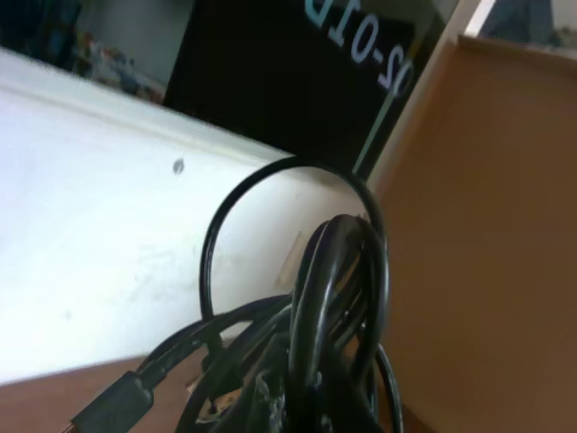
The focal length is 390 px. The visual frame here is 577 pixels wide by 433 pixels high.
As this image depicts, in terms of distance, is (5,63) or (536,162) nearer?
(5,63)

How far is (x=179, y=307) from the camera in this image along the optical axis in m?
0.68

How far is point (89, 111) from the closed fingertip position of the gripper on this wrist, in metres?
0.43

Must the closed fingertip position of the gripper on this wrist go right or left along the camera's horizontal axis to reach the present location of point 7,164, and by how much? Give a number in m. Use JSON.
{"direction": "left", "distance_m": 0.285}

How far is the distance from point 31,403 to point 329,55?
0.70 metres

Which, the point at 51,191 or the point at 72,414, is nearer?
the point at 51,191

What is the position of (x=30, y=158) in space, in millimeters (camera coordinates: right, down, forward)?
(-266, -60, 414)

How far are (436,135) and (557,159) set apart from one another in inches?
10.03

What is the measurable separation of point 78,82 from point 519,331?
838 millimetres

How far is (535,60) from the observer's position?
2.521 ft

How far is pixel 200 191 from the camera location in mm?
591

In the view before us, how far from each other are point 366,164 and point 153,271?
1.980ft

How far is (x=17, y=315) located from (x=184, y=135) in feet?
0.98

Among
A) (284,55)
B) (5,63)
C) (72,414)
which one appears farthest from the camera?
(284,55)

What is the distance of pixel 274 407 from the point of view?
6.2 cm

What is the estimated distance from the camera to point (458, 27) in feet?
2.96

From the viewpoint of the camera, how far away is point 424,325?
86.8 cm

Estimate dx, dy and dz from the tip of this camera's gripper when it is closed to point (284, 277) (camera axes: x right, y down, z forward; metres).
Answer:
(-0.012, 0.099, 0.762)

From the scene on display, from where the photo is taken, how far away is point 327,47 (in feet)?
2.30

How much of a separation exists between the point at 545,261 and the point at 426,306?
0.26 m

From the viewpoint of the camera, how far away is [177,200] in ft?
1.86

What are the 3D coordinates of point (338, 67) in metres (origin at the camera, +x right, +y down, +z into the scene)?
(0.097, -0.286, 0.746)

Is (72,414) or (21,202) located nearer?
(21,202)

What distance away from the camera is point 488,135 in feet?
2.68

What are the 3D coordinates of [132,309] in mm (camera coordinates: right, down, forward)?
(-237, 142, 606)

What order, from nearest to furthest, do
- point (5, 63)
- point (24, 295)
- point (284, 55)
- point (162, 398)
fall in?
point (5, 63)
point (24, 295)
point (162, 398)
point (284, 55)

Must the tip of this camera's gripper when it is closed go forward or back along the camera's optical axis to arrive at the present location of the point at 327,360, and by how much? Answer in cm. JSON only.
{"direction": "back", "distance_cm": 1.7}
